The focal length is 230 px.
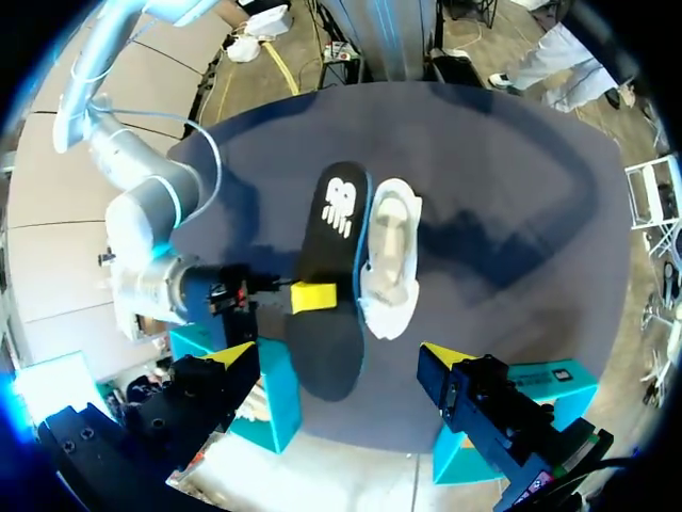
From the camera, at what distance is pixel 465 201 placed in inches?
15.14

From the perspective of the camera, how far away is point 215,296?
0.613ft

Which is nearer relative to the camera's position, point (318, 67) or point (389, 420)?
point (389, 420)

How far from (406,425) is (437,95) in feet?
2.636

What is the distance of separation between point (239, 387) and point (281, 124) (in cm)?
58.6

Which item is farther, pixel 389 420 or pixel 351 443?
pixel 351 443

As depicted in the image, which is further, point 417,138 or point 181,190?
point 417,138

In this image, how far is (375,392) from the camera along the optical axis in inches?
18.66

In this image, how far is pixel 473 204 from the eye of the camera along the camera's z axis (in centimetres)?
37.9

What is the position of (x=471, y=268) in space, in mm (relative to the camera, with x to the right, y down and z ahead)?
(262, 14, 392)

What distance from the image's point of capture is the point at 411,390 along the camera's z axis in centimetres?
44.7

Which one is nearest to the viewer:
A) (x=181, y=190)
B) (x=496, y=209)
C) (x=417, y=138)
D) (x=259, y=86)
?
(x=181, y=190)

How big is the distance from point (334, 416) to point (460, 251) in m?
0.527

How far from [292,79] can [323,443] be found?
2.115 m

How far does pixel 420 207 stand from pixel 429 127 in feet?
0.597

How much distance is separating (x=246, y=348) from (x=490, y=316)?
0.468 meters

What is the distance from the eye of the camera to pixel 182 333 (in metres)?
0.504

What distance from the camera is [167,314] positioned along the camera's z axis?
0.224 meters

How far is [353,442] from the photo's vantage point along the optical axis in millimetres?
506

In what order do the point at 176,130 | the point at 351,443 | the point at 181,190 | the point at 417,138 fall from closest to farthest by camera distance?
the point at 181,190 < the point at 417,138 < the point at 351,443 < the point at 176,130

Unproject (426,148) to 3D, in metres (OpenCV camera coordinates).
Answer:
(0.179, -0.229, 0.395)

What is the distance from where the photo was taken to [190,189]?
0.300 m

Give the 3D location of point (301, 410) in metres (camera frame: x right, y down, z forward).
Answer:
(-0.111, 0.432, 0.546)
